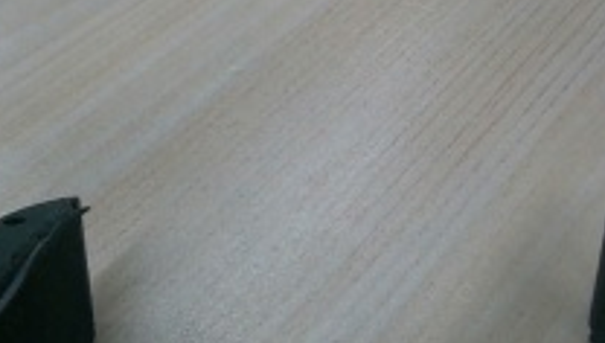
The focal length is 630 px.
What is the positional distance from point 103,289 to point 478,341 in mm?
65

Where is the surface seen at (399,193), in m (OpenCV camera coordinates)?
(0.018, 0.004, 0.119)

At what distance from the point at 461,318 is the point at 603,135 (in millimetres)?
50

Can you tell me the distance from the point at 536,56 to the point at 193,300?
3.47 inches

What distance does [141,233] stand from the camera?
114 mm

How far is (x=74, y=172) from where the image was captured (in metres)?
0.120

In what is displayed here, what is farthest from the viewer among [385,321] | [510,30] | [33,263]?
[510,30]

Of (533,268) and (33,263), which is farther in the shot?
(533,268)

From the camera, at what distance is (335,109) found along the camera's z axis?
0.129 metres

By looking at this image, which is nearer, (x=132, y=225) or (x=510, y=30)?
(x=132, y=225)

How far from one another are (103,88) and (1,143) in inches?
0.89

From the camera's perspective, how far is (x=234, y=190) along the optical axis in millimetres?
119

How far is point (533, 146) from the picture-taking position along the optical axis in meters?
0.125

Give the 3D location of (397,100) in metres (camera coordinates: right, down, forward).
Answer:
(0.019, -0.015, 0.130)

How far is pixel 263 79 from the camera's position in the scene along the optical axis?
0.132 m

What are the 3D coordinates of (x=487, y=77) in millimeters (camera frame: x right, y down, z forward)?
(39, -20, 134)

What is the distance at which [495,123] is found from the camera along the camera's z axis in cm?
12.8

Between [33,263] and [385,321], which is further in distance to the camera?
[385,321]

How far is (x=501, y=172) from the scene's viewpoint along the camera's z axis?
4.80 inches

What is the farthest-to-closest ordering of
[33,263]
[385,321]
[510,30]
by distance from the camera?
[510,30]
[385,321]
[33,263]

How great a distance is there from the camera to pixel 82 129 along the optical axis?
4.92 inches

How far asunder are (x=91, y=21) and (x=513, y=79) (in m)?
0.092

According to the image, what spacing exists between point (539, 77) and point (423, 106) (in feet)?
0.087
